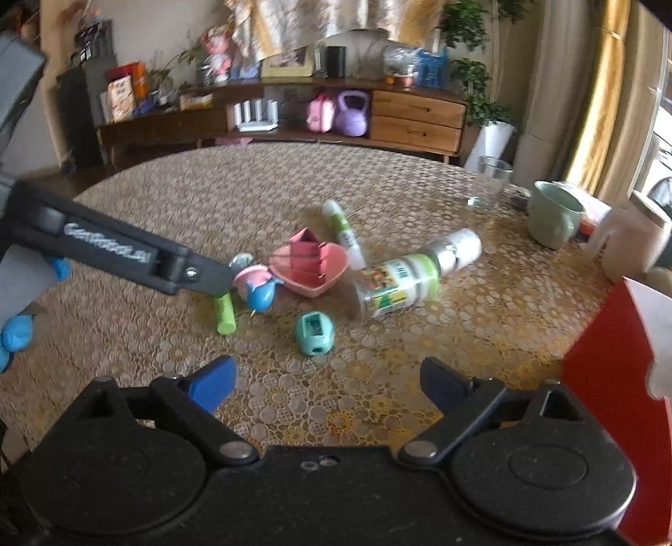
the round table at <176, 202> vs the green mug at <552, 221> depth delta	9.0 centimeters
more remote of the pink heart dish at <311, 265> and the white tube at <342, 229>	the white tube
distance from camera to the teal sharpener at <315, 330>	25.0 centimeters
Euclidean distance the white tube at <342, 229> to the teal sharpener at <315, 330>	14.3 centimeters
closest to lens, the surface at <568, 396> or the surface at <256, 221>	the surface at <568, 396>
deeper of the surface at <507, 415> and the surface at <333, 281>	the surface at <333, 281>
